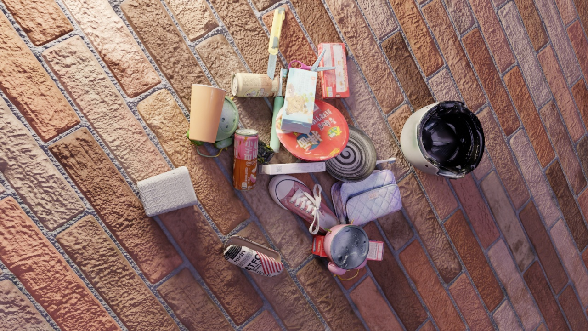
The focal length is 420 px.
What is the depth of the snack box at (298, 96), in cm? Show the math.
Opposite edges: (304, 69), (294, 132)
Real size ≈ 16.1 cm
Size in the image = √((304 - 294)² + (132 - 69)²) = 64 px
Depth = focal length · real size / size in the image = 420 · 16.1 / 64 = 105.7 cm
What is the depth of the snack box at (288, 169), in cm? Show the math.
Opposite edges: (258, 170), (325, 166)
Real size ≈ 17.5 cm
Size in the image = √((325 - 258)² + (170 - 166)²) = 67 px
Depth = focal length · real size / size in the image = 420 · 17.5 / 67 = 109.7 cm
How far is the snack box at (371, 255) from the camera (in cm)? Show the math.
Opposite edges: (312, 245), (383, 251)
Real size ≈ 20.2 cm
Size in the image = √((383 - 312)² + (251 - 245)²) = 71 px
Depth = focal length · real size / size in the image = 420 · 20.2 / 71 = 119.5 cm
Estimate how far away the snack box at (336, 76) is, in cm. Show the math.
Opposite edges: (330, 42), (335, 98)
Real size ≈ 15.6 cm
Size in the image = √((335 - 330)² + (98 - 42)²) = 56 px
Depth = focal length · real size / size in the image = 420 · 15.6 / 56 = 117.0 cm
